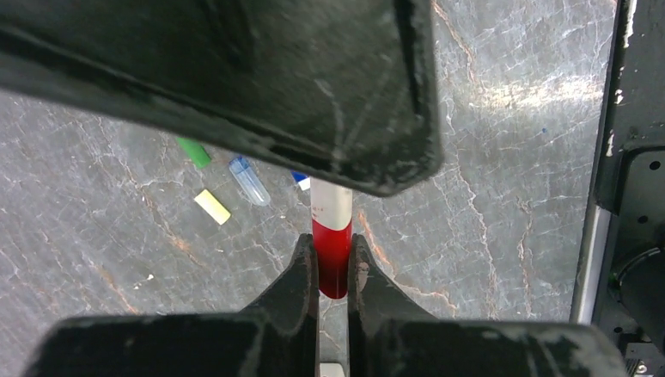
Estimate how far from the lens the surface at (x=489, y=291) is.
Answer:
305mm
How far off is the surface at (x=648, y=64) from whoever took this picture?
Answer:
221mm
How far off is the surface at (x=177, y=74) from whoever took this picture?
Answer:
40mm
